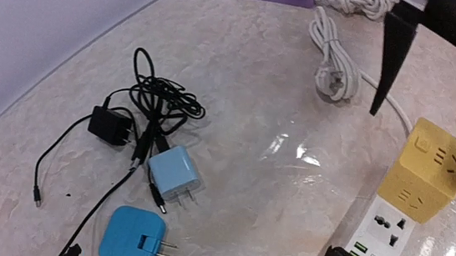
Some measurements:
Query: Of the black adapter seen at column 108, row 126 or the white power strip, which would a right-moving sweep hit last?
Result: the white power strip
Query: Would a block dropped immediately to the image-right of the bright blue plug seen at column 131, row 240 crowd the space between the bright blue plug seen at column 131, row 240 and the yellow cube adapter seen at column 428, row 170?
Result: yes
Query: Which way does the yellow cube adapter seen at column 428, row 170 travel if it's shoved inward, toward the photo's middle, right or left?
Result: left
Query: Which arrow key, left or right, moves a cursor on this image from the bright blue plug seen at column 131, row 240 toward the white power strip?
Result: right
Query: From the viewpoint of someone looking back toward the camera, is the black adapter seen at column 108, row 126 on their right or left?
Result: right
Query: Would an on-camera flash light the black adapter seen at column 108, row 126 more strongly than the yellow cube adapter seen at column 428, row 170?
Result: no
